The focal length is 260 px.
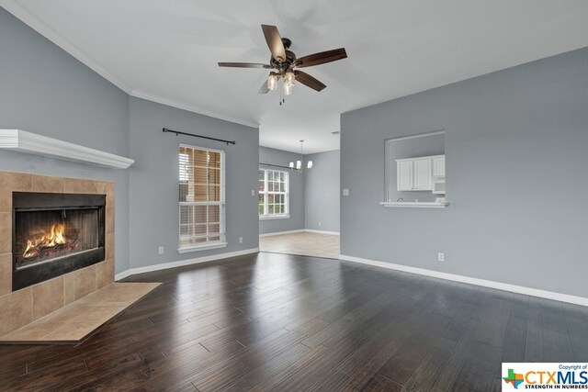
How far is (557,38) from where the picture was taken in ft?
9.01

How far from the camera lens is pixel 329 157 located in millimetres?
9227

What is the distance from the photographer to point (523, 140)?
3.27m

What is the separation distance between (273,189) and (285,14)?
6846 millimetres

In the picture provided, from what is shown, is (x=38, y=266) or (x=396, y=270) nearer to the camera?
(x=38, y=266)

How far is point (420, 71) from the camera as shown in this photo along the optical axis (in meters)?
3.46

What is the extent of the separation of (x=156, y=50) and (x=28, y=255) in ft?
8.25

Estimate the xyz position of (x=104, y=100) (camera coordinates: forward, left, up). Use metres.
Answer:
(3.55, 2.59, 1.31)

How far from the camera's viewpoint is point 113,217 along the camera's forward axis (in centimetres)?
367

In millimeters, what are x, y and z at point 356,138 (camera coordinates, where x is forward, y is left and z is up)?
(4918, -1173, 1095)

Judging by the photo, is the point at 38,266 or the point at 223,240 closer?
the point at 38,266

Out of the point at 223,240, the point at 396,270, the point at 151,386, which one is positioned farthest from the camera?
the point at 223,240

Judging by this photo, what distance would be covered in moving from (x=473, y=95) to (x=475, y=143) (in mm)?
687

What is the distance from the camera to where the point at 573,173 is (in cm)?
298

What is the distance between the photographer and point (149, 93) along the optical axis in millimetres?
4172

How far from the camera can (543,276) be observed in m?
3.12

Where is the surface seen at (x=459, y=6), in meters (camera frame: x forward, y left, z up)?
(2.31, -1.47, 1.68)

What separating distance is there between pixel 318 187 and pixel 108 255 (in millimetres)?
6989

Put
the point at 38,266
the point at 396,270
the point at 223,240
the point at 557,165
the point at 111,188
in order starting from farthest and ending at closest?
the point at 223,240
the point at 396,270
the point at 111,188
the point at 557,165
the point at 38,266

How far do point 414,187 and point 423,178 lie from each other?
268 mm

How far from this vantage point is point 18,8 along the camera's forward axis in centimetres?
231

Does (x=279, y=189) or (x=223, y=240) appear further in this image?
(x=279, y=189)

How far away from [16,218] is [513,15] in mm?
4974
